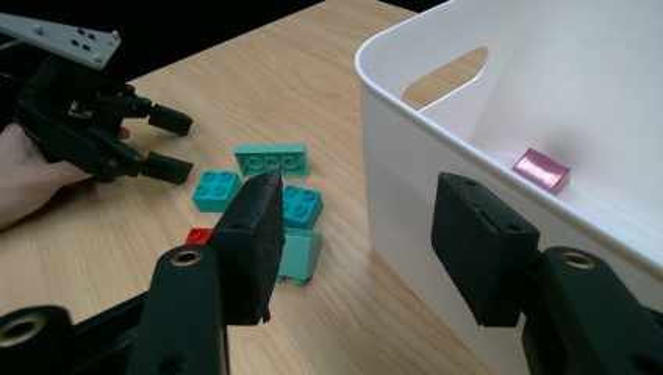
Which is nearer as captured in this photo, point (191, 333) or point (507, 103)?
point (191, 333)

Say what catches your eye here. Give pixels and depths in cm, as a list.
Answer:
- small magenta brick (541,169): 25.4 cm

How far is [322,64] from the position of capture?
17.85 inches

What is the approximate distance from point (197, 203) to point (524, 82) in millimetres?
277

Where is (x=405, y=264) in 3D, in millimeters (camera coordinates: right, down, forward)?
(45, 47, 205)

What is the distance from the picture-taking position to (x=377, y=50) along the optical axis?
0.17 m

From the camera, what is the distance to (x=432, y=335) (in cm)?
21.0

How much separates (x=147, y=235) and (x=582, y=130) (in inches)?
13.84

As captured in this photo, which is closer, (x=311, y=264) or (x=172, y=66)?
(x=311, y=264)

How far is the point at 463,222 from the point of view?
84 mm

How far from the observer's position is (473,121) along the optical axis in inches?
10.63

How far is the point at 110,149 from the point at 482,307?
0.30 metres

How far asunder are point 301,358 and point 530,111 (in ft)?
0.81

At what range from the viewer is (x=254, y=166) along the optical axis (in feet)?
1.03

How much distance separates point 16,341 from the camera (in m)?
0.05

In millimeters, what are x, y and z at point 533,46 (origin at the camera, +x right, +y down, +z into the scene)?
(143, -99, 237)

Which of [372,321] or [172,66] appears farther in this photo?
[172,66]

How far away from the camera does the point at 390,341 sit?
210 millimetres
